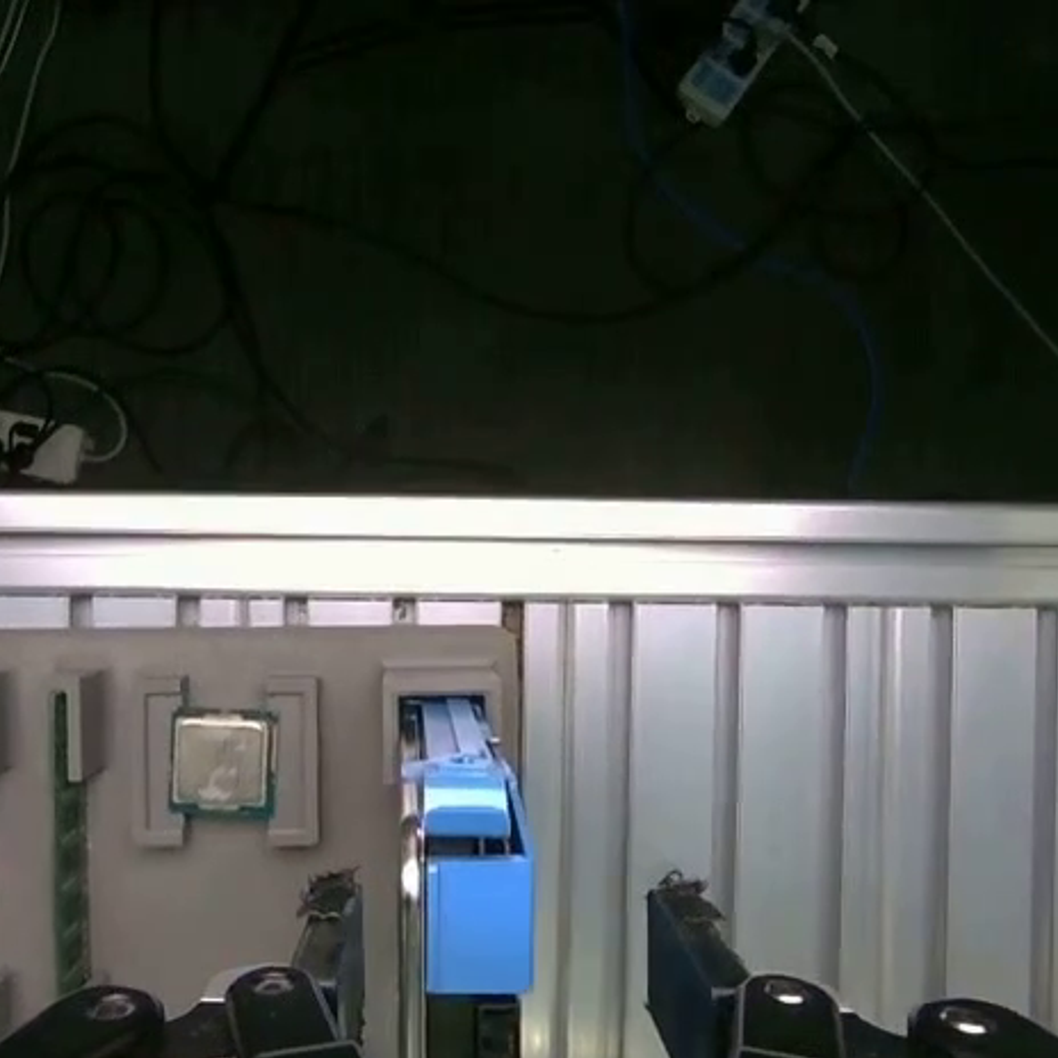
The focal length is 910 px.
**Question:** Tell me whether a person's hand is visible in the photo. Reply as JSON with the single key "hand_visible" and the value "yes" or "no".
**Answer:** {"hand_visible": "no"}

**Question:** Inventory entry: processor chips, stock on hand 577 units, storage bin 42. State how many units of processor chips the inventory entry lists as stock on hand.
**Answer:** The entry lists 577 units of processor chips in stock.

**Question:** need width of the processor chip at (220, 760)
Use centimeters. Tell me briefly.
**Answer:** Just about 3.6 centimetres.

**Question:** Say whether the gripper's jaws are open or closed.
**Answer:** Open

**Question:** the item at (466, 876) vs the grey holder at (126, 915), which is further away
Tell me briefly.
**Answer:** The grey holder, by depth.

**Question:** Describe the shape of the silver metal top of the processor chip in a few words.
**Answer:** Roughly square with rounded corners

